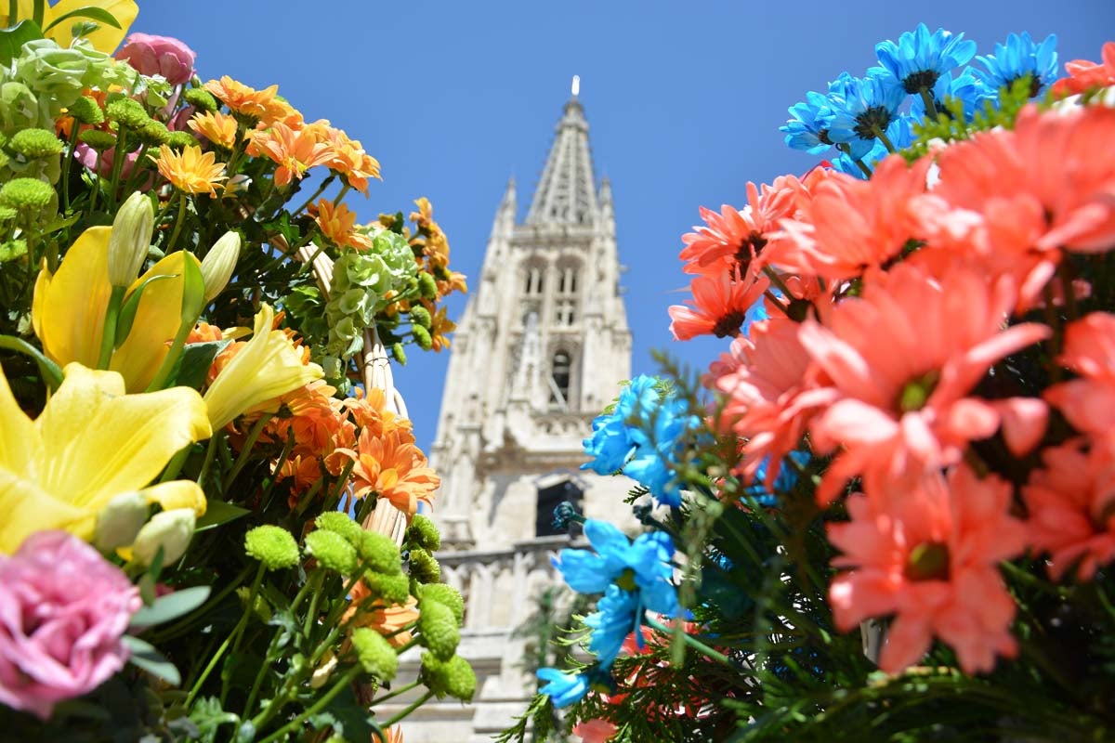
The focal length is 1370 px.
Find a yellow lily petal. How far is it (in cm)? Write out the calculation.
Location: (111, 436)
Opposite edges: (37, 456), (204, 409)
Size in pixels = sqrt((204 - 37)^2 + (456 - 409)^2) = 173 px
True size ≈ 8.2 cm
Depth = focal length * true size / size in pixels = 1370 * 8.2 / 173 = 64.9 cm
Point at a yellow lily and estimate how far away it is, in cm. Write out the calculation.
Location: (87, 310)
Opposite edges: (35, 294), (178, 323)
Size in pixels = sqrt((178 - 35)^2 + (323 - 294)^2) = 146 px
True size ≈ 7.8 cm
Depth = focal length * true size / size in pixels = 1370 * 7.8 / 146 = 73.2 cm
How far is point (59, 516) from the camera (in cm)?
58.7
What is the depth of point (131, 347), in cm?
74.0
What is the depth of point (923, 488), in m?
0.533
